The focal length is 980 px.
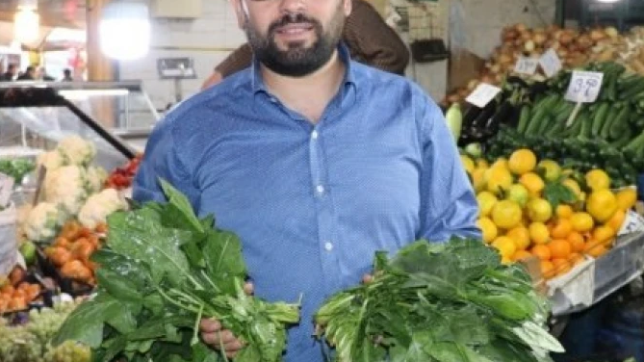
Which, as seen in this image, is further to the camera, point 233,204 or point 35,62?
point 35,62

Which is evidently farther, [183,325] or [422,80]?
[422,80]

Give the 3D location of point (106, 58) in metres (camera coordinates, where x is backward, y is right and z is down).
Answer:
(-13.98, -3.07, -1.74)

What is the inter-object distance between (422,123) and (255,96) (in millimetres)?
441

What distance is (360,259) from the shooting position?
2400 mm

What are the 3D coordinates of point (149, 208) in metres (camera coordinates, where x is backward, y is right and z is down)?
(-2.25, -0.40, 0.06)

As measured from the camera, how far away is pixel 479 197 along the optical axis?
4.70 metres

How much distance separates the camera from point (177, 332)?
85.9 inches

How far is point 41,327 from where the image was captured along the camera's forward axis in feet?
15.1

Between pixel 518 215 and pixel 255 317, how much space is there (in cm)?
263

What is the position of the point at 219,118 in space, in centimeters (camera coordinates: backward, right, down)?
(-253, -26, -16)

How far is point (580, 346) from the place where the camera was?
16.6 ft

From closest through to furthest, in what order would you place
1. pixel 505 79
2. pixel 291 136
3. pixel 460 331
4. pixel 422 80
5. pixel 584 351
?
pixel 460 331
pixel 291 136
pixel 584 351
pixel 505 79
pixel 422 80

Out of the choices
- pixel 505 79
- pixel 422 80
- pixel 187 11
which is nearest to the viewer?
pixel 505 79

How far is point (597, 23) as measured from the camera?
27.4 ft

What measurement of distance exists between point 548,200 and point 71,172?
130 inches

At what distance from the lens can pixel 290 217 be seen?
240cm

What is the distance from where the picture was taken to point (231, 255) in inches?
87.5

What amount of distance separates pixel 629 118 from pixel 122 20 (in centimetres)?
341

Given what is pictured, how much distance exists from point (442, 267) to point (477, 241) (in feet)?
0.54

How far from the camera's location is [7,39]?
64.1 ft

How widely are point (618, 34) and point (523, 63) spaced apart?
1.10m

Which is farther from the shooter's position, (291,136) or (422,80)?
(422,80)
